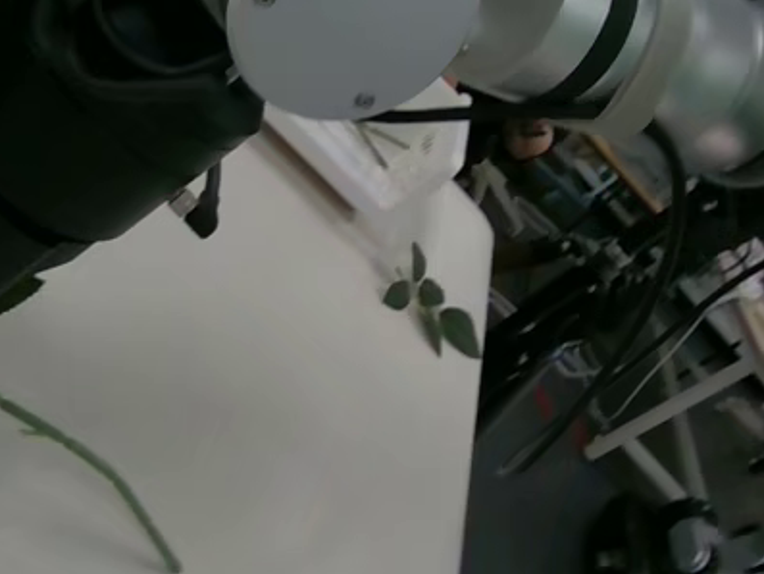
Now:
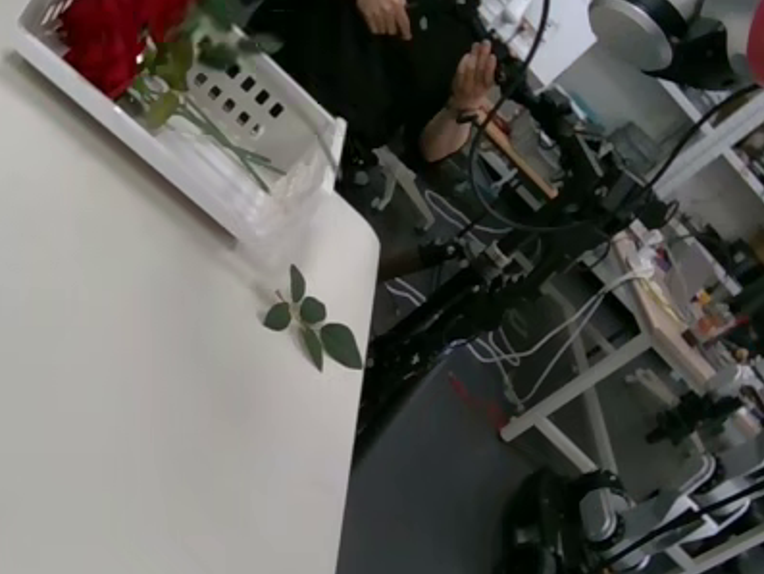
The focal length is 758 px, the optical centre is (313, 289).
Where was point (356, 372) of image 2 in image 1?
[475, 362]
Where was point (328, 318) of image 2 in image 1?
[446, 302]
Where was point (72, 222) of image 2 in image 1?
hidden
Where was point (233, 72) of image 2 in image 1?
hidden
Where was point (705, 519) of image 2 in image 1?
out of view
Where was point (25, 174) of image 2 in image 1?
hidden
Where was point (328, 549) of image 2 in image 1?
[451, 547]
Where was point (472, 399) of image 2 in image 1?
[556, 414]
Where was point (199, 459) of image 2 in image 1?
[321, 435]
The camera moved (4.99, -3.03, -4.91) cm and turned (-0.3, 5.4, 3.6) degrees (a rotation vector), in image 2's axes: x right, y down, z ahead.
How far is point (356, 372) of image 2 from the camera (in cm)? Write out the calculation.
In image 1: (475, 362)
Lens distortion: small
Without the rotation = (475, 362) rotated by (0.3, -5.4, -3.6) degrees = (406, 349)
Parallax in x = 406 - 356 = 50 px
Pixels from centre = 406 - 313 = 93 px
Depth = (focal length × move right - pixels from centre × move ahead) / parallax = (758 × 4.99 - 93 × (-4.91)) / 50 = (3782.42 - (-456.63)) / 50 = 4239.05 / 50 = 84.8 cm
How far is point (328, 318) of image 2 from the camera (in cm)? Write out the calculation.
In image 1: (446, 302)
Lens distortion: small
Without the rotation = (446, 302) rotated by (0.3, -5.4, -3.6) degrees = (374, 292)
Parallax in x = 374 - 328 = 46 px
Pixels from centre = 374 - 313 = 61 px
Depth = (focal length × move right - pixels from centre × move ahead) / parallax = (758 × 4.99 - 61 × (-4.91)) / 46 = (3782.42 - (-299.51)) / 46 = 4081.93 / 46 = 88.7 cm
